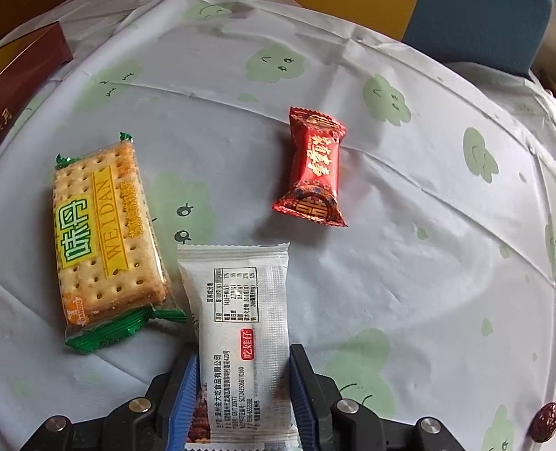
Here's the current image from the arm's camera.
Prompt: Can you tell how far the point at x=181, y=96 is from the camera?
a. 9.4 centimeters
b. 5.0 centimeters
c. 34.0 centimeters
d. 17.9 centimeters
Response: d

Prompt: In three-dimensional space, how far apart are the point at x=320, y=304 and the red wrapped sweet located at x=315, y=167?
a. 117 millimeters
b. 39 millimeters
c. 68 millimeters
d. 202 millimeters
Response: c

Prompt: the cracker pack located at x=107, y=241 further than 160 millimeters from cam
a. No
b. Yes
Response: a

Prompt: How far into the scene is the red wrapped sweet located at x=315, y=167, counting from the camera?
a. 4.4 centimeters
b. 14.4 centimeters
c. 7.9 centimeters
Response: b

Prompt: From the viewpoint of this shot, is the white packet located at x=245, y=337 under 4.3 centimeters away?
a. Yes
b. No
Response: b

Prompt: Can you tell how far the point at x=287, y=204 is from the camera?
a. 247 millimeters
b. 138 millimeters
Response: b

